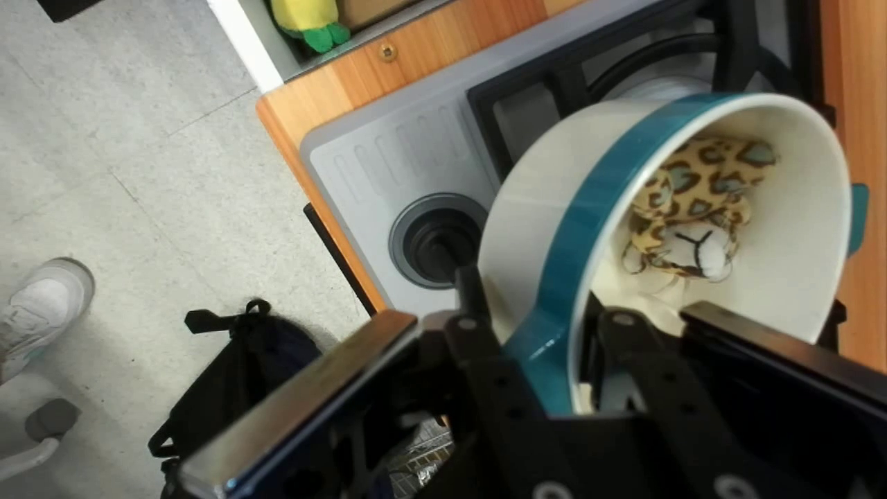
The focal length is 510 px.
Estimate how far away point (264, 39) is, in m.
0.21
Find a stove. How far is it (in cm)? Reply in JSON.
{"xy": [411, 161], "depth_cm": 21.1}
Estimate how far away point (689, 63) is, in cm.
19.6
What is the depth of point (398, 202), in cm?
21.8
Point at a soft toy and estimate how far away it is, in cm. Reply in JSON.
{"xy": [309, 26], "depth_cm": 24.0}
